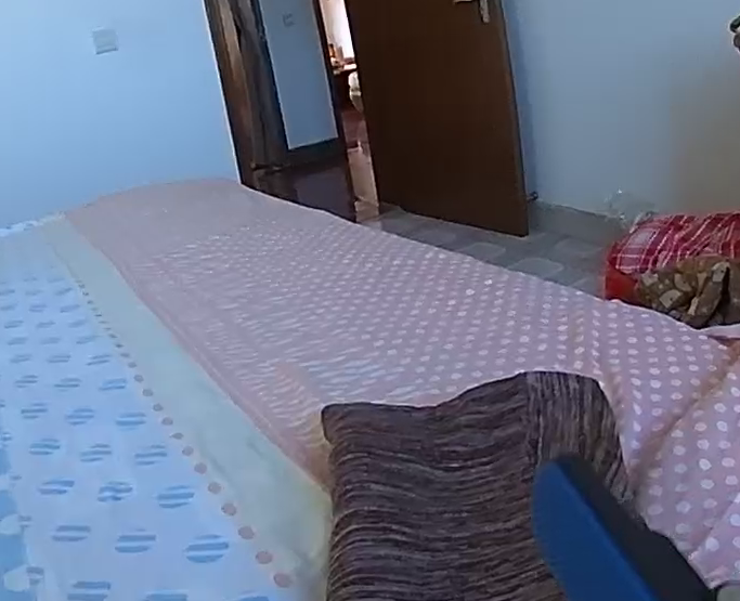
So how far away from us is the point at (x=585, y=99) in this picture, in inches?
About 87.6 inches.
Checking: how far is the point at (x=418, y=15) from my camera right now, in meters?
About 2.621 meters.
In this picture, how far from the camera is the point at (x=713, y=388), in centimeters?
About 51.5 centimeters.
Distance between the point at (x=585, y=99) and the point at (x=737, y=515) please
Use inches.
About 83.3 inches.
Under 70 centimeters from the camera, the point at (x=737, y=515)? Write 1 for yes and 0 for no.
1
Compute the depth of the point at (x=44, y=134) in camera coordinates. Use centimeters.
About 218.8 centimeters.
